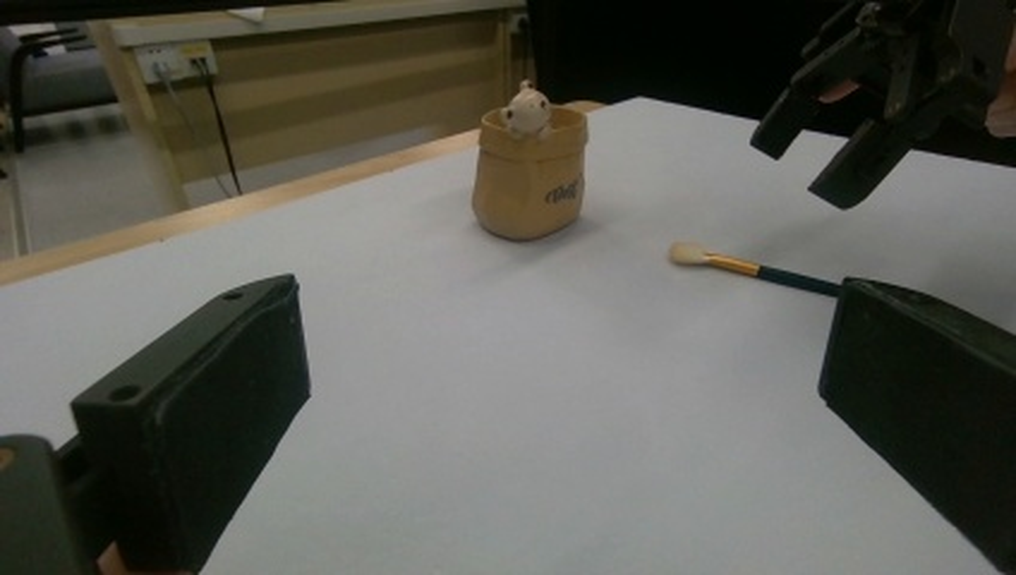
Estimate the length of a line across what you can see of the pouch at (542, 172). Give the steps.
Physical size ~ 7.7 cm
Opposite edges: (476, 170), (584, 174)
Apparent size = sqrt((584 - 476)**2 + (174 - 170)**2) = 108 px
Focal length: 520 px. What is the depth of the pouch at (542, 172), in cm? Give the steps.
Distance from the camera = focal length * physical size / apparent size = 520 * 7.7 / 108 = 37.1 cm
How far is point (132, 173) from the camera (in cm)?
254.2
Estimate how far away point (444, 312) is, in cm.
30.5
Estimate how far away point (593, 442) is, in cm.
22.4
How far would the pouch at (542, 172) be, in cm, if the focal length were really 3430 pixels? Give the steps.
Distance from the camera = focal length * physical size / apparent size = 3430 * 7.7 / 108 = 244.5 cm
